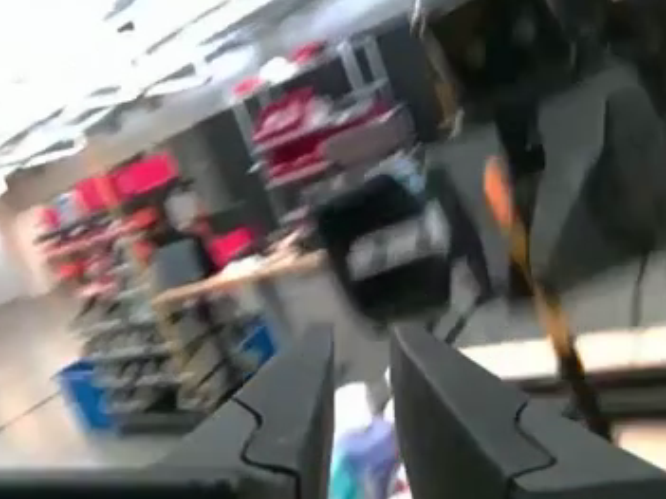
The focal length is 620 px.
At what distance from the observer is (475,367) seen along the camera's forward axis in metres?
0.09

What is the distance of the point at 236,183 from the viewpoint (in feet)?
18.07

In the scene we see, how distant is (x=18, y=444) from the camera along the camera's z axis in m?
3.86

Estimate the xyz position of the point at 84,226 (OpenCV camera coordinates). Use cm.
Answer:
(-127.2, -11.7, 308.3)

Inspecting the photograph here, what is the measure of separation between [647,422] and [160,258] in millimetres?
2398

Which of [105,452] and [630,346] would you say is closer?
[630,346]

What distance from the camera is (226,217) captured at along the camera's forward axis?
2872 mm

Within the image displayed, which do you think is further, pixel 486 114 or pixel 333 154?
pixel 333 154

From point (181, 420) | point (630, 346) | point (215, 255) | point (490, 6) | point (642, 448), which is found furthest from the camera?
point (181, 420)

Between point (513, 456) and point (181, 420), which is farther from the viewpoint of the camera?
point (181, 420)

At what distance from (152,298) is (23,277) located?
3.36m

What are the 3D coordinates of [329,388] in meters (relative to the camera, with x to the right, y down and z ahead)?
(-0.001, 0.019, 0.083)

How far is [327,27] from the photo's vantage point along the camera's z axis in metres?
5.05

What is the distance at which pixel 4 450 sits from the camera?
12.568 ft

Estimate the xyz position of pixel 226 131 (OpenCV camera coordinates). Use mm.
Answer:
(-958, -1056, 5479)

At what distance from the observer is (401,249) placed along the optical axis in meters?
0.24

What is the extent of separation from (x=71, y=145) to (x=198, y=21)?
1.62 m

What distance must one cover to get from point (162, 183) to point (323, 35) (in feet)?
8.87

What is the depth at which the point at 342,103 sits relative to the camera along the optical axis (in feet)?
16.25

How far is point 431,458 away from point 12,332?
19.712 ft

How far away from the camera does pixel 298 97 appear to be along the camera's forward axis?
5.10 m

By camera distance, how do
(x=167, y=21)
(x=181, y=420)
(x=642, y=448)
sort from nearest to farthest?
(x=642, y=448), (x=181, y=420), (x=167, y=21)

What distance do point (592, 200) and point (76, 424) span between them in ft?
13.78
